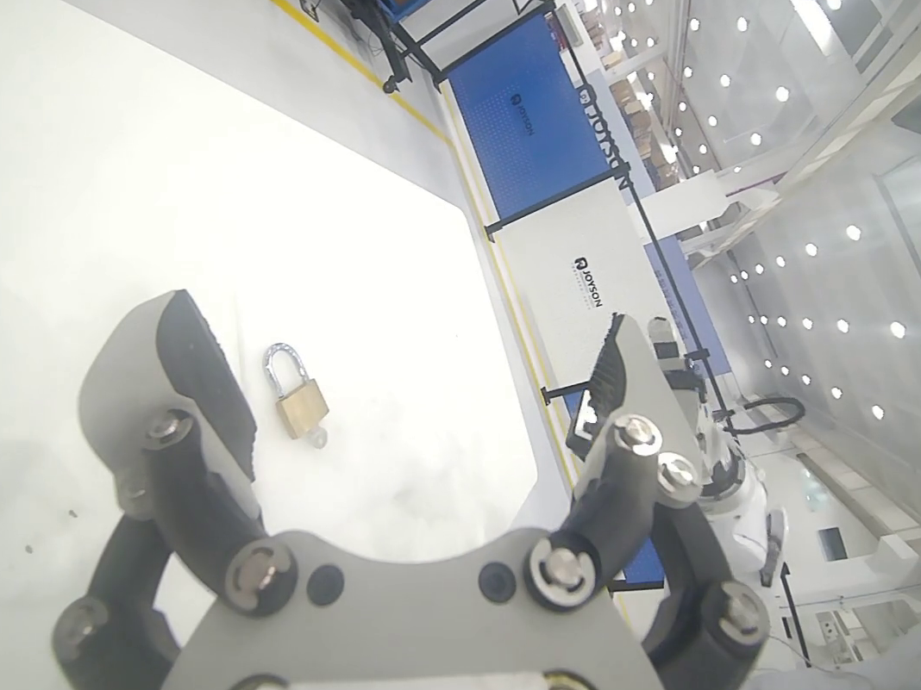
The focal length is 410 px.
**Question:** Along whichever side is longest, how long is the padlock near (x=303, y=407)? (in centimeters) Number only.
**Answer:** 9.9

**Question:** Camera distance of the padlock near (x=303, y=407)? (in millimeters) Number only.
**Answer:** 351

